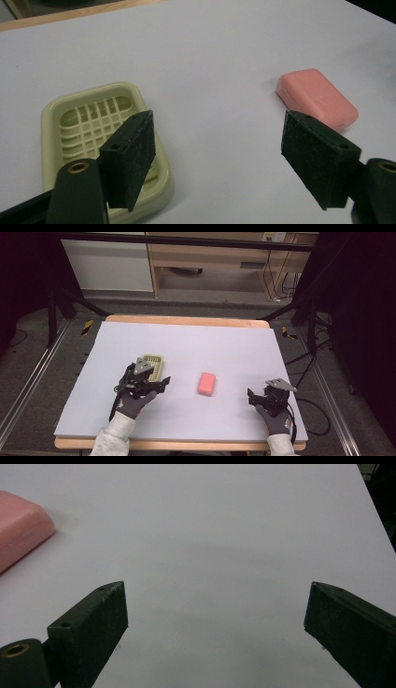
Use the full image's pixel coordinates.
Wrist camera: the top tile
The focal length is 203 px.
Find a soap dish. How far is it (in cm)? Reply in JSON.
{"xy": [88, 126], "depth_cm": 18.7}
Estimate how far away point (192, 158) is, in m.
0.19
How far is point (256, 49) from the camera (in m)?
0.30
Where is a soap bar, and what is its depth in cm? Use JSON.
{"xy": [319, 98], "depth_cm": 21.0}
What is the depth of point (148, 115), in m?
0.09
